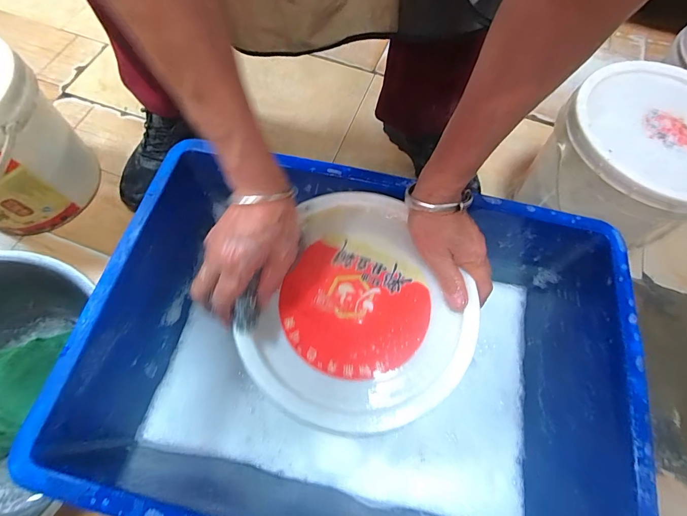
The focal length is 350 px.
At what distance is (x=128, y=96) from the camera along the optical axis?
0.75m

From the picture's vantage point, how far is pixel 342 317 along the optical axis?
0.35 metres

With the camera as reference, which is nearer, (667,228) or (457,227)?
(457,227)

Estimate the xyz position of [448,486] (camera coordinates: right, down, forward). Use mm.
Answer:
(129, 281, 434)

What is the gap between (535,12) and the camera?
22.7 cm

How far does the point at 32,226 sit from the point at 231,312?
1.711 ft

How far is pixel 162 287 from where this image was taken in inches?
16.89

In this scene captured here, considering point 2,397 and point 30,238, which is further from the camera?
point 30,238

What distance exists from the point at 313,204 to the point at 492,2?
0.28m

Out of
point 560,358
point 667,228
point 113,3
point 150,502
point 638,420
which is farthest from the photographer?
point 667,228

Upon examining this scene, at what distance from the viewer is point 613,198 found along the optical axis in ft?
1.53

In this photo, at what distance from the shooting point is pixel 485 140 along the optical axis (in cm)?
29.5

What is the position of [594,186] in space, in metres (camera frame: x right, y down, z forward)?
(0.344, -0.097, 0.481)

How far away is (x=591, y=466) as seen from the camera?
34.2 cm

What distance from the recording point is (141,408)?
0.43 metres

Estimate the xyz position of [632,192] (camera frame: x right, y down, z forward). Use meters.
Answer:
(0.362, -0.082, 0.441)

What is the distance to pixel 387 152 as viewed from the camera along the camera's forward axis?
724mm

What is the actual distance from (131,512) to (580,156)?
2.028 feet

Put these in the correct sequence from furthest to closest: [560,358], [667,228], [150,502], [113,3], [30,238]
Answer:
[30,238]
[667,228]
[560,358]
[150,502]
[113,3]

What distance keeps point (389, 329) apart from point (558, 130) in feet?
1.35

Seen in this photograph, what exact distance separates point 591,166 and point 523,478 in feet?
1.34

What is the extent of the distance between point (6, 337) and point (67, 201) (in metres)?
0.23

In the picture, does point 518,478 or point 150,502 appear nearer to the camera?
point 150,502
